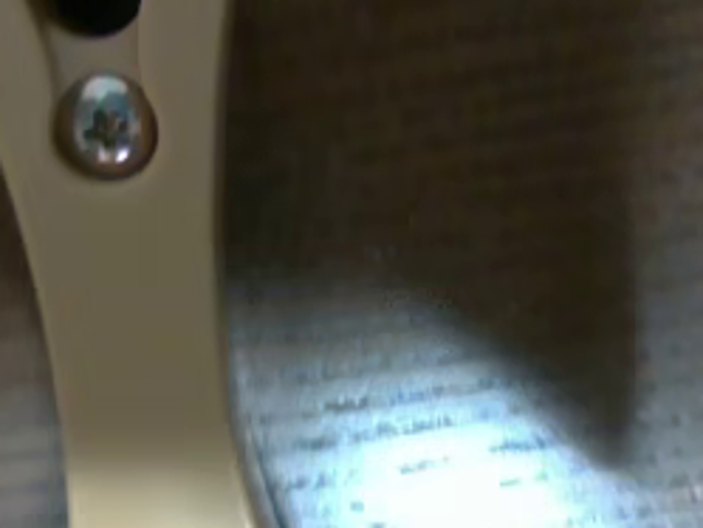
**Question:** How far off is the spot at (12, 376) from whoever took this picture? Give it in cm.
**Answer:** About 10.6 centimetres from the camera.

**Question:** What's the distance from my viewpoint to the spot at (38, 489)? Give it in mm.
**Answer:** Estimated at 110 millimetres.

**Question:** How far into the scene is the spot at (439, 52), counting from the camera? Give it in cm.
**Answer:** It's roughly 10.0 centimetres from the lens.

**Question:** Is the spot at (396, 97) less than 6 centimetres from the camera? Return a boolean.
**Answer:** False

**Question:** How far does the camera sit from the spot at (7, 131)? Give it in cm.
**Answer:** Approximately 8.4 centimetres.

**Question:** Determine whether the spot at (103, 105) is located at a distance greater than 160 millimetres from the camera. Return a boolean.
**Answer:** False

